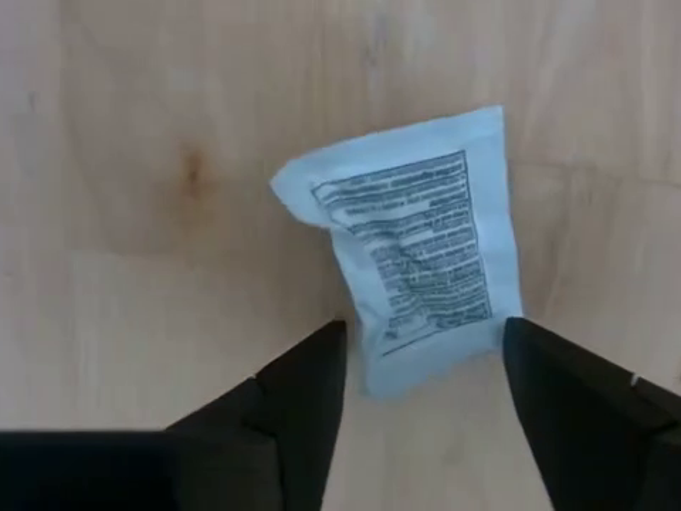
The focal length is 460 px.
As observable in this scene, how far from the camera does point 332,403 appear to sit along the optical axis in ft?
0.29

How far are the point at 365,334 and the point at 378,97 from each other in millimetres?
52

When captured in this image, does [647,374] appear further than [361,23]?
Yes

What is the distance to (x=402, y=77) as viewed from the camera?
0.09m

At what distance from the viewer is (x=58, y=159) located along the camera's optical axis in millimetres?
99

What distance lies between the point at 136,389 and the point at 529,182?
10.4 centimetres

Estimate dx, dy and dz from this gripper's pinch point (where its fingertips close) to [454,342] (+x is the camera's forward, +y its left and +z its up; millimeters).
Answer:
(0, -8, -2)

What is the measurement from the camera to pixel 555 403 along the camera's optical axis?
0.08 m

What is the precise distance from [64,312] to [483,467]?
0.11 m

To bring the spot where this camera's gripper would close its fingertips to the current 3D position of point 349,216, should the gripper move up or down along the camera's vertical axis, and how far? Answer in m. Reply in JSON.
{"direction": "up", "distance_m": 0.027}

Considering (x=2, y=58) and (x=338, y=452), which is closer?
(x=2, y=58)

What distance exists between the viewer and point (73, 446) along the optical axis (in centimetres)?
3.6

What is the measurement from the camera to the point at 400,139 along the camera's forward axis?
93mm

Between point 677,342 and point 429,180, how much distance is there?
0.08 m

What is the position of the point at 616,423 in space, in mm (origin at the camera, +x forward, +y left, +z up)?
(60, -38, -23)

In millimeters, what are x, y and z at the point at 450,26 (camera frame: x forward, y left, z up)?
(89, -22, 46)

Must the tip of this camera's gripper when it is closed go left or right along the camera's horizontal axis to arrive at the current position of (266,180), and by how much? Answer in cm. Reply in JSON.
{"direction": "left", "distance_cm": 3.5}

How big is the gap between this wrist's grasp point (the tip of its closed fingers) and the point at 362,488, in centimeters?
4.7

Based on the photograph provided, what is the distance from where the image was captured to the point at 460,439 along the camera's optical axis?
11.6cm

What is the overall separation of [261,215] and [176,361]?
0.04 m

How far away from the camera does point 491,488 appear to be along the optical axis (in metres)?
0.12

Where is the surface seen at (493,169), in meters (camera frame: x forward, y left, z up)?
(0.096, -0.033, 0.018)

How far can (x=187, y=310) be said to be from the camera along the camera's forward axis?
0.11 m

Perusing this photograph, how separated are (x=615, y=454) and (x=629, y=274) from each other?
0.188ft
